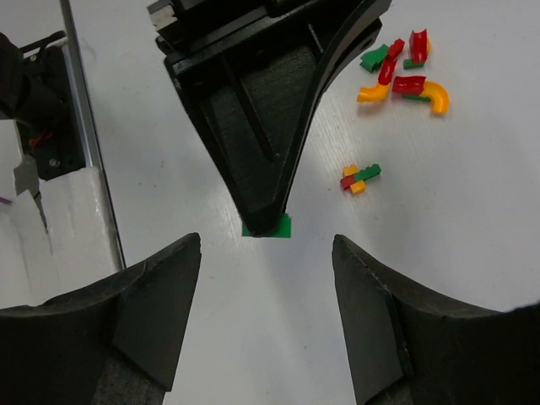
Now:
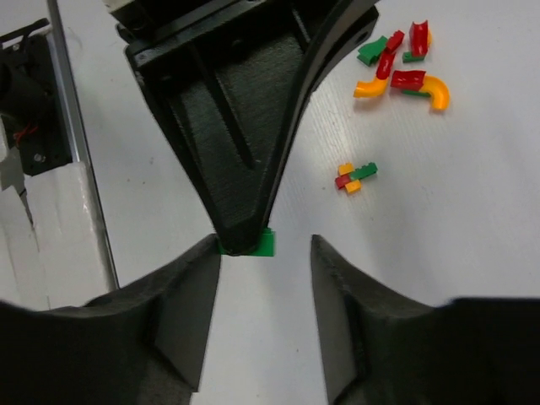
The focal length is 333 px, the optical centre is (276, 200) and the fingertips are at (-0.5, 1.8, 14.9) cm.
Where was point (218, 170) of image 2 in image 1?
[243, 162]
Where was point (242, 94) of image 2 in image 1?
[263, 96]
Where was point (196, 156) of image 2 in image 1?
[223, 151]
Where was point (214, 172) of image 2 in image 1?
[240, 164]
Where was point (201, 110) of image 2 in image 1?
[227, 110]
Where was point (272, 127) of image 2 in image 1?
[289, 125]
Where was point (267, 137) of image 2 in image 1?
[286, 134]
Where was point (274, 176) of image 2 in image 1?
[292, 168]
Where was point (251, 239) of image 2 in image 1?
[272, 222]
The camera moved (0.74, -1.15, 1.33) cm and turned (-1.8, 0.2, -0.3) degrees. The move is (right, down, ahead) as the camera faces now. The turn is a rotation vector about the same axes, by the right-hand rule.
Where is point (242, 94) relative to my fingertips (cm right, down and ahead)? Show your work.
Same point in image 1: (263, 96)
Lens distortion: small
Without the rotation = (263, 96) rotated by (1.8, -0.2, 0.3) degrees = (262, 84)
Disparity in x = 262 - 242 = 20 px
Pixels from centre = 262 - 276 = -14 px
Depth = (focal length · move right - pixels from centre · move ahead) / disparity = (333 · 0.74 - (-14) · 1.33) / 20 = (246.42 - (-18.62)) / 20 = 265.04 / 20 = 13.3 cm
Right of the camera = (x - centre x) · depth / focal length = (242 - 276) · 13.3 / 333 = -1.4 cm
Down from the camera = (y - centre y) · depth / focal length = (94 - 200) · 13.3 / 333 = -4.2 cm
From the fingertips = (right, down, depth) - fingertips = (-1.4, -4.2, 13.3) - (-0.5, 1.8, 14.9) = (-0.9, -6.0, -1.6) cm
If I closed now, would that point be between the fingertips? no
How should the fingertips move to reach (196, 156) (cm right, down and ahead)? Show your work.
Same point in image 1: (223, 151)
Lens distortion: small
Without the rotation = (223, 151) rotated by (1.8, -0.2, 0.3) degrees = (222, 140)
Disparity in x = 222 - 196 = 26 px
Pixels from centre = 222 - 276 = -54 px
Depth = (focal length · move right - pixels from centre · move ahead) / disparity = (333 · 0.74 - (-54) · 1.33) / 26 = (246.42 - (-71.82)) / 26 = 318.24 / 26 = 12.2 cm
Right of the camera = (x - centre x) · depth / focal length = (196 - 276) · 12.2 / 333 = -2.9 cm
Down from the camera = (y - centre y) · depth / focal length = (156 - 200) · 12.2 / 333 = -1.6 cm
From the fingertips = (right, down, depth) - fingertips = (-2.9, -1.6, 12.2) - (-0.5, 1.8, 14.9) = (-2.4, -3.4, -2.7) cm
If I closed now, would that point be between the fingertips? no
